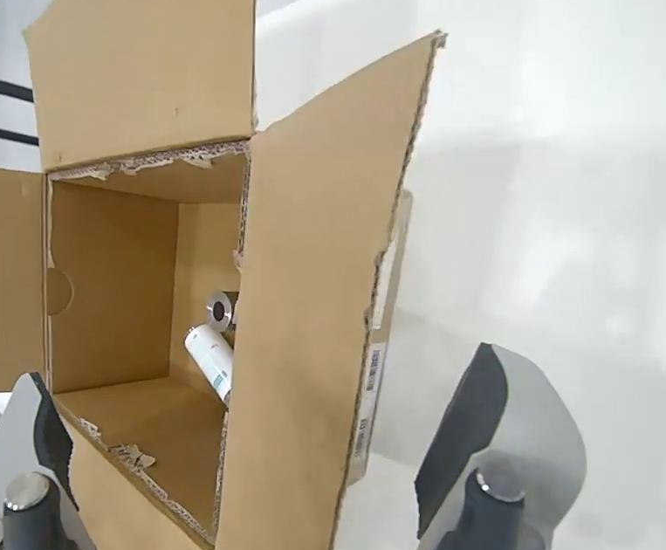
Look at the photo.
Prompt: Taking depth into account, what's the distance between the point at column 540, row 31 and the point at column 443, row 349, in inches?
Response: 8.6 in.

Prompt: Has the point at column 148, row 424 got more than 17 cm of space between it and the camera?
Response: Yes.

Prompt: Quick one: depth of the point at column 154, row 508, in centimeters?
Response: 26.1 cm.

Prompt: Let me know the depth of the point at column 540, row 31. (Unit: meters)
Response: 0.298 m.

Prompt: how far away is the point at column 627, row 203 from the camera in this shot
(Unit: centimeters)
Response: 27.3 cm.

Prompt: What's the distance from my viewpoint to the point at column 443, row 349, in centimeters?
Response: 33.2 cm.

